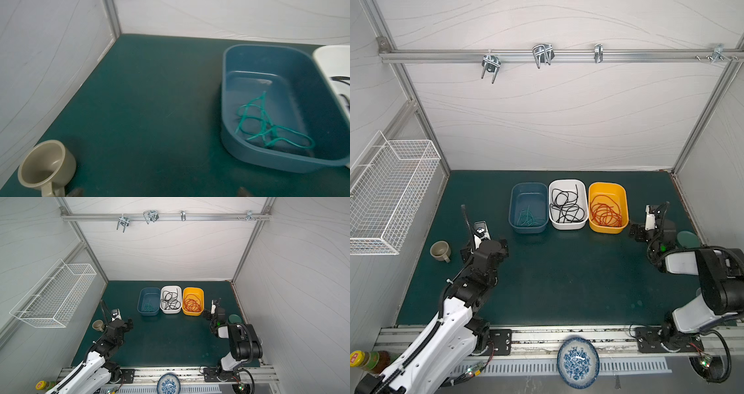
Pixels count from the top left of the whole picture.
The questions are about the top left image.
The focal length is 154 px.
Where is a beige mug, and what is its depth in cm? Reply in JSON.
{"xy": [45, 166], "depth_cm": 26.3}
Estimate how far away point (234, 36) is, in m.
0.49
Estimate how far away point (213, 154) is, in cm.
26.7
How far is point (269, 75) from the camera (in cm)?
35.7
